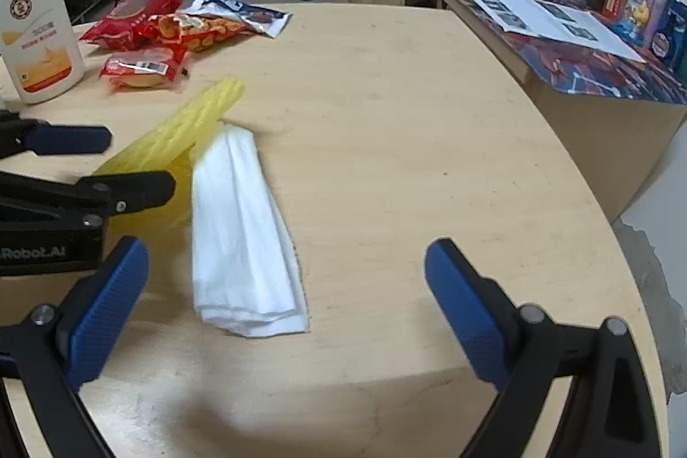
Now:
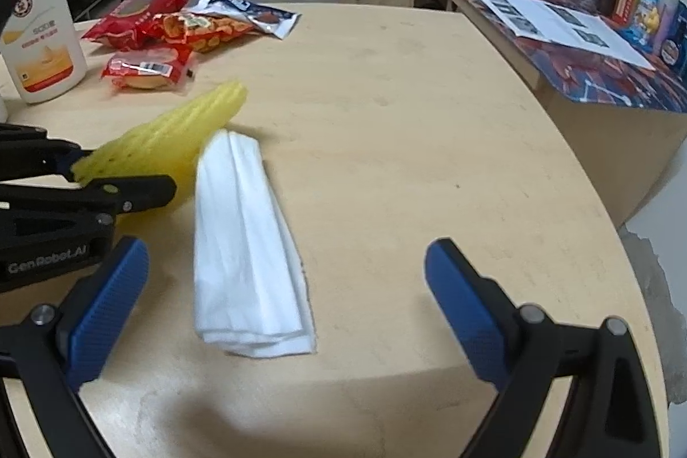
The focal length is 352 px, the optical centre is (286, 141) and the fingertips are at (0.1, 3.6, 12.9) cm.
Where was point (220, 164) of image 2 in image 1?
[217, 155]
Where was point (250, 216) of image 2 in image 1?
[246, 204]
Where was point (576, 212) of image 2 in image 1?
[570, 207]
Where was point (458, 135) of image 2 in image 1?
[448, 128]
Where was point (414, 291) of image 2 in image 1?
[411, 283]
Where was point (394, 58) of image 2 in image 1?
[386, 56]
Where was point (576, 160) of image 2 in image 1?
[565, 152]
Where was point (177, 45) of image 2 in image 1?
[172, 45]
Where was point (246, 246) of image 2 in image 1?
[242, 232]
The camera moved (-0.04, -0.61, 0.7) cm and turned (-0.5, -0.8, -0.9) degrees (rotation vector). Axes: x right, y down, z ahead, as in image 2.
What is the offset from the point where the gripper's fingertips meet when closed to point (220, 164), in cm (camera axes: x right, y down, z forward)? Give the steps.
Same point in image 1: (217, 155)
Lens distortion: small
Corrected for the turn = (217, 155) rotated by (0.5, 0.8, 0.9) degrees = (222, 151)
Disparity in y = 151 - 164 = -13 px
Pixels from centre = 151 - 141 = 10 px
Depth = (focal length · move down - pixels from centre · move ahead) / disparity = (352 · (-0.61) - 10 · 0.7) / (-13) = (-214.72 - 7) / (-13) = -221.72 / (-13) = 17.1 cm
Right of the camera = (x - centre x) · depth / focal length = (220 - 286) · 17.1 / 352 = -3.2 cm
Down from the camera = (y - centre y) · depth / focal length = (164 - 141) · 17.1 / 352 = 1.1 cm
From the fingertips = (right, down, depth) - fingertips = (-3.2, 1.1, 17.1) - (0.1, 3.6, 12.9) = (-3.3, -2.5, 4.2) cm
Would closing now pinch that exact spot? no
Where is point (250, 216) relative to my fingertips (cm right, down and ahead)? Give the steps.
Same point in image 1: (246, 204)
Lens distortion: small
Corrected for the turn = (246, 204) rotated by (0.5, 0.8, 0.9) degrees = (250, 200)
Disparity in y = 200 - 216 = -16 px
Pixels from centre = 200 - 141 = 59 px
Depth = (focal length · move down - pixels from centre · move ahead) / disparity = (352 · (-0.61) - 59 · 0.7) / (-16) = (-214.72 - 41.3) / (-16) = -256.02 / (-16) = 16.0 cm
Right of the camera = (x - centre x) · depth / focal length = (250 - 286) · 16.0 / 352 = -1.6 cm
Down from the camera = (y - centre y) · depth / focal length = (216 - 141) · 16.0 / 352 = 3.4 cm
From the fingertips = (right, down, depth) - fingertips = (-1.6, 3.4, 16.0) - (0.1, 3.6, 12.9) = (-1.7, -0.2, 3.1) cm
Would closing now pinch that exact spot? no
